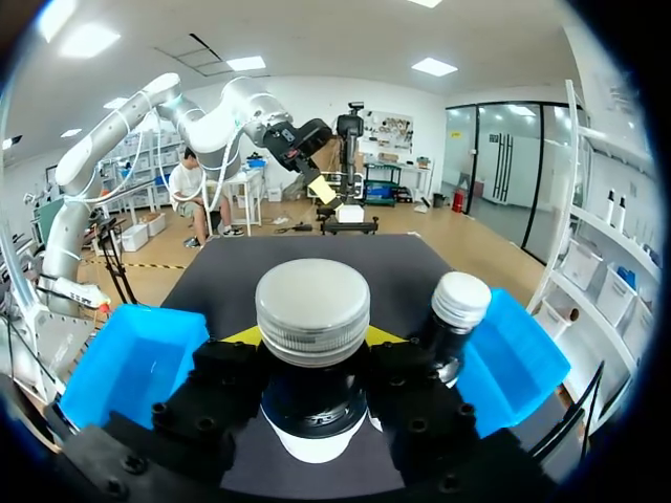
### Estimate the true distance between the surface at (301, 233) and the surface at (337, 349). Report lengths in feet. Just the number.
8.7

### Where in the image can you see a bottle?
(312, 311)

